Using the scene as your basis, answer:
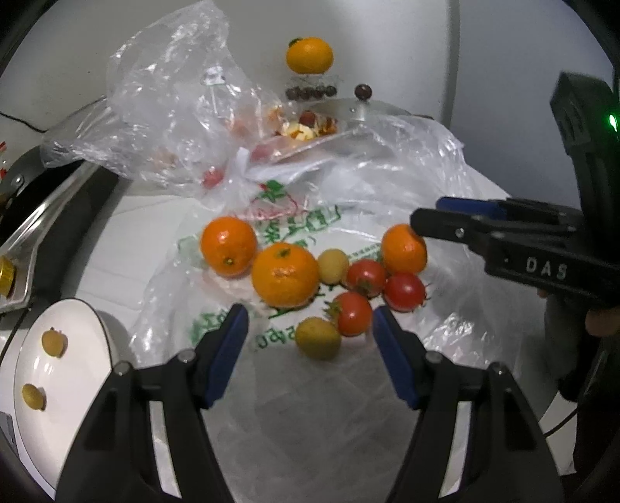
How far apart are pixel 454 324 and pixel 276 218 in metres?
0.177

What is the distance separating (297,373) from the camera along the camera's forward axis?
0.420 ft

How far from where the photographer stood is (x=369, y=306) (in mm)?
139

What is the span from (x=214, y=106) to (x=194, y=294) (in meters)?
0.228

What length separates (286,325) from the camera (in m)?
0.152

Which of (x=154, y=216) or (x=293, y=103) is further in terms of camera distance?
(x=293, y=103)

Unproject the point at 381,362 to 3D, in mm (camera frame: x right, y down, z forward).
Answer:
(46, 70, 130)

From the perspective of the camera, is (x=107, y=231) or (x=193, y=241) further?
(x=107, y=231)

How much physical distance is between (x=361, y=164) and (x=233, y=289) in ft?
0.526

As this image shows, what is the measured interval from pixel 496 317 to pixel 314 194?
196 mm

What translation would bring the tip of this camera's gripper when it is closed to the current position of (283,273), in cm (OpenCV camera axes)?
(-1.4, -2.1, 1.0)

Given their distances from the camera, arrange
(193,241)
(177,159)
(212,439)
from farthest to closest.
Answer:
(177,159) → (193,241) → (212,439)

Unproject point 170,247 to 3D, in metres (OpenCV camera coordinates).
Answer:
(-0.138, -0.003, 0.210)

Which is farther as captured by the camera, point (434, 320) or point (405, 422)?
point (434, 320)

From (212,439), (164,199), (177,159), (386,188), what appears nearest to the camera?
(212,439)

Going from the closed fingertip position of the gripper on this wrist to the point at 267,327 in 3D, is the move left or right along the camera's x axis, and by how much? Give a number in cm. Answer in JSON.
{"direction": "left", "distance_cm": 2.7}

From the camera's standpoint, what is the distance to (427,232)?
0.450ft

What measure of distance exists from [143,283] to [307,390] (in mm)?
171

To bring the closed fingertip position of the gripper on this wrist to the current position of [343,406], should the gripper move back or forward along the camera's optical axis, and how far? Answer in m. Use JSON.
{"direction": "back", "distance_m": 0.018}

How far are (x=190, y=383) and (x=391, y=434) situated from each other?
108mm

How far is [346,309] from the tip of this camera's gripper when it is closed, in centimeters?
2.3

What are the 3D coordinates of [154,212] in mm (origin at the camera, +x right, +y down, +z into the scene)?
(-200, -49, 261)

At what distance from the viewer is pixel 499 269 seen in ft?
0.250

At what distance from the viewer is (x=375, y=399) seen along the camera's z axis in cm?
11.3

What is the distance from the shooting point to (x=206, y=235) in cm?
16.1

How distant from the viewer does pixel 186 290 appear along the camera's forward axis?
164 millimetres

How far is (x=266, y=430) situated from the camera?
102mm
